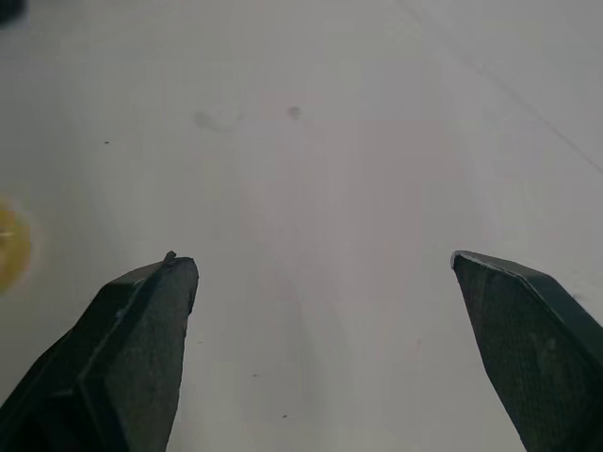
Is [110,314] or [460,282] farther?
[460,282]

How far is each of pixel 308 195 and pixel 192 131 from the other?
0.209 feet

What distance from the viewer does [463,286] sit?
0.09m

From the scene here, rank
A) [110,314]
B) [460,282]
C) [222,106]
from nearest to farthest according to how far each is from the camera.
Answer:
[110,314]
[460,282]
[222,106]

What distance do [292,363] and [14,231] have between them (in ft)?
0.39

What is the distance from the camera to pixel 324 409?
0.14 meters

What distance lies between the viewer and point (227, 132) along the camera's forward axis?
0.18 m

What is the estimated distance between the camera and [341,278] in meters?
0.17

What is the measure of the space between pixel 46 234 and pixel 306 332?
11.1cm

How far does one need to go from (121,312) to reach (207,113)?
0.14 metres

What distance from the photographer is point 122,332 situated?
0.06 meters

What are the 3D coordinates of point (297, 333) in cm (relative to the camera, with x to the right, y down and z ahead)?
(-0.1, 4.4, 15.2)

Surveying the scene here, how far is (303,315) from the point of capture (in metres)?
0.16

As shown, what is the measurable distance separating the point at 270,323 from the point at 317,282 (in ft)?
0.09

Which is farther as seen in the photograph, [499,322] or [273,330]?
[273,330]

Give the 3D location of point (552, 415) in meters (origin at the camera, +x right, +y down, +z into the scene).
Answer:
(0.043, 0.032, 0.062)

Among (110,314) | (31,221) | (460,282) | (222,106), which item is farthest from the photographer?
(222,106)

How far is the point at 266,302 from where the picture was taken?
15.4 centimetres

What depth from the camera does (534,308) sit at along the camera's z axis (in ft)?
0.22

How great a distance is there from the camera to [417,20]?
25.8cm

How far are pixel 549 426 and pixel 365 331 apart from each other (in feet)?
0.32

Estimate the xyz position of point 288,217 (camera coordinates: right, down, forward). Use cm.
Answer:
(-0.5, -0.5, 17.5)

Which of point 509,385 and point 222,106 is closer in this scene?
point 509,385
